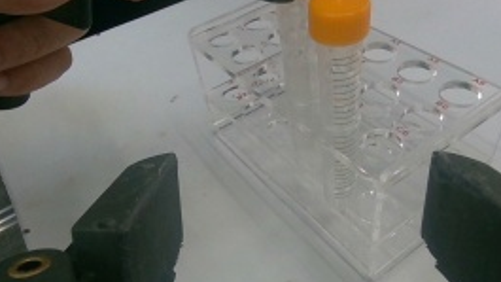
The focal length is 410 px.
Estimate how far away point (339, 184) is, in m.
0.191
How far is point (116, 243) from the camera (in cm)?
7.1
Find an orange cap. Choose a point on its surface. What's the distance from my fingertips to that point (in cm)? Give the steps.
Where the fingertips would meet: at (306, 209), depth ≈ 11.2 cm
Orange cap: at (339, 2), depth ≈ 13.5 cm
Ahead = object depth - fingertip depth = 13.5 - 11.2 = 2.3 cm
Right of the fingertips ≈ 1.3 cm
Down from the fingertips ≈ -6.6 cm
Total distance = √(ahead² + right² + down²) = √(2.3² + 1.3² + (-6.6)²) = 7.1 cm
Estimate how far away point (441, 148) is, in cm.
15.7
